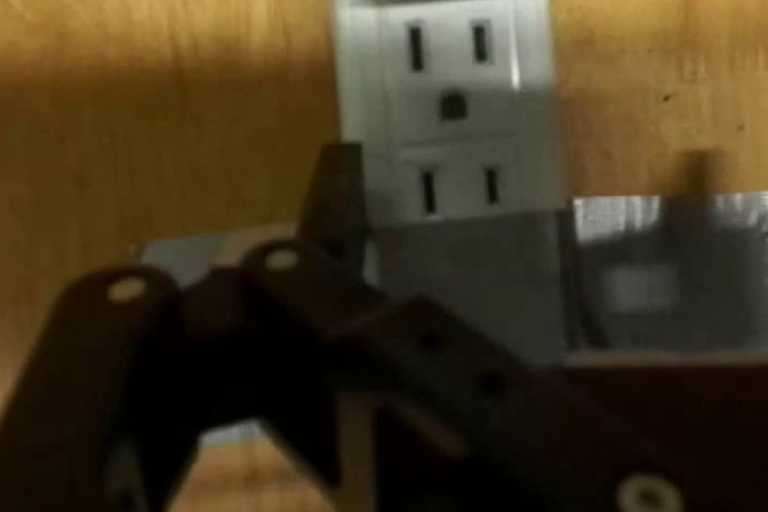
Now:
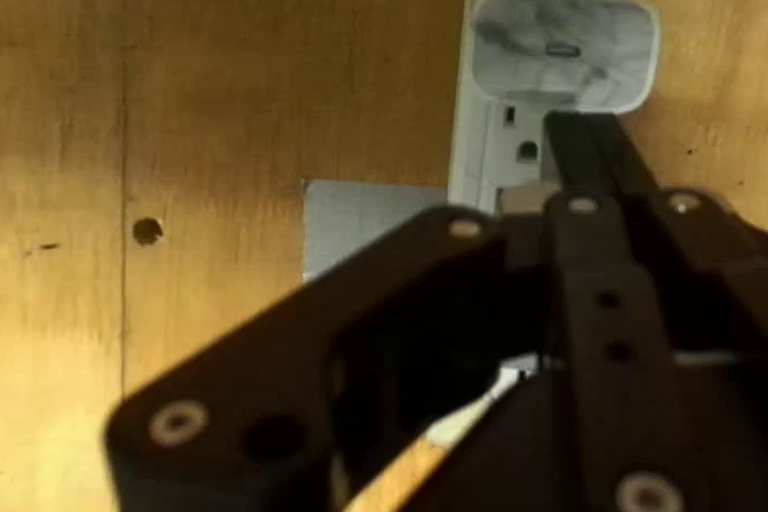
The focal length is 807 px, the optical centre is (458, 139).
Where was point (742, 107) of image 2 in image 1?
[717, 26]
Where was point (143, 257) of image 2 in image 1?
out of view
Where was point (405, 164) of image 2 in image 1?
[281, 194]
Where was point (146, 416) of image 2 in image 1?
on the gripper
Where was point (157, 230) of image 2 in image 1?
out of view
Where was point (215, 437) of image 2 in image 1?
on the gripper
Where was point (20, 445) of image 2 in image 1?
out of view
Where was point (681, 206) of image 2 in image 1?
on the gripper
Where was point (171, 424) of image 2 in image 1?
on the gripper
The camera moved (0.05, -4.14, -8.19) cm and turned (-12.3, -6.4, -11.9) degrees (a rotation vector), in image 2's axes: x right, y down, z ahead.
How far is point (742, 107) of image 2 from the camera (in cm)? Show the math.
Match in image 1: (717, 26)
Lens distortion: small
With the camera's turn undone = (717, 26) rotated by (12.3, 6.4, 11.9) degrees = (875, -95)
Shift in y = -95 - 107 = -202 px
Pixels from centre = -95 - 139 = -234 px
Depth = (focal length * move down - pixels from centre * move ahead) / shift = (807 * (-4.14) - (-234) * (-8.19)) / (-202) = (-3340.98 - 1916.46) / (-202) = -5257.44 / (-202) = 26.0 cm
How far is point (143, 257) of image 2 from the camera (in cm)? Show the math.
Match in image 1: out of view, so can't triangulate
Depth: about 27.2 cm
